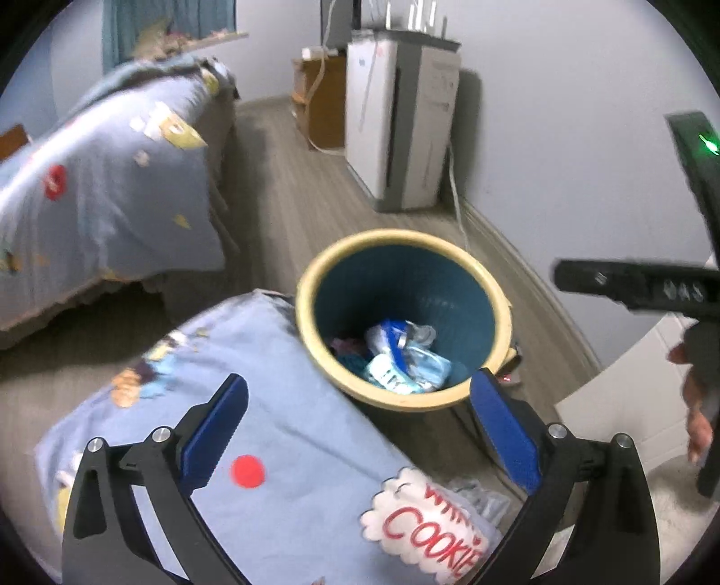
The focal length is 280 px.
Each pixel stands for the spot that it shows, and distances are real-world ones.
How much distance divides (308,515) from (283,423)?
0.097 metres

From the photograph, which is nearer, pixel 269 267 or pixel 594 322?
pixel 594 322

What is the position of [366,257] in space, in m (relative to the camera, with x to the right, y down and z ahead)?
(0.009, -0.058, 0.402)

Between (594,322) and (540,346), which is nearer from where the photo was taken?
(594,322)

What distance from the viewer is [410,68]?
537 mm

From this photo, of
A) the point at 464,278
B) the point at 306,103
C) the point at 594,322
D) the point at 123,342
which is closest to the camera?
the point at 464,278

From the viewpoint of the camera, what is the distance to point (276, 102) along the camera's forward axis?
7.476ft

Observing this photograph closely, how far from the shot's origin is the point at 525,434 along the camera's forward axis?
0.210 ft

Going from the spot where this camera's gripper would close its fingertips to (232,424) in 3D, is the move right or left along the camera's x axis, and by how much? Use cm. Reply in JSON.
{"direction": "left", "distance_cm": 4.9}

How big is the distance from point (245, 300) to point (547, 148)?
714mm

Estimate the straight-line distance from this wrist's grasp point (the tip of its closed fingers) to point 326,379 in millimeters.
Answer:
166

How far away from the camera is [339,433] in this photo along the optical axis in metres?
0.243

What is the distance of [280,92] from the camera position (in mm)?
2217

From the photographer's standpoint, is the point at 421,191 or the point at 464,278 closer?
the point at 464,278

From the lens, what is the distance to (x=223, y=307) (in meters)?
0.334

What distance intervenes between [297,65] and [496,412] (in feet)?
5.185

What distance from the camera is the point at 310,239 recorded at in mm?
799

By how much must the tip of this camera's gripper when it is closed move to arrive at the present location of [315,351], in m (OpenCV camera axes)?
(-0.045, 0.020, 0.142)

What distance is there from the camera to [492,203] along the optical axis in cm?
73.2

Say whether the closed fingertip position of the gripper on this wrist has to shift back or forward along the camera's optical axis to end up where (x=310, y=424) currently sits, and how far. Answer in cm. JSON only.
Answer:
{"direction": "forward", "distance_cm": 11.8}

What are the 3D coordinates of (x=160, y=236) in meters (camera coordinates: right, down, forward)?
(-0.360, -0.111, 0.397)

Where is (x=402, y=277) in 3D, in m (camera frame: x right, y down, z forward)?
(0.068, -0.032, 0.445)

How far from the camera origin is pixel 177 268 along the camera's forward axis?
1.507 ft

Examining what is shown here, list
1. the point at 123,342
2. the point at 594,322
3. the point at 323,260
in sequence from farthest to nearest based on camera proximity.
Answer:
the point at 123,342 → the point at 594,322 → the point at 323,260

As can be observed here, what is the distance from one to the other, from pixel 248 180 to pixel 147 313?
0.719m

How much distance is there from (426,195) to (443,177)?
9.5 centimetres

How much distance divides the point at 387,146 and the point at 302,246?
1.271 feet
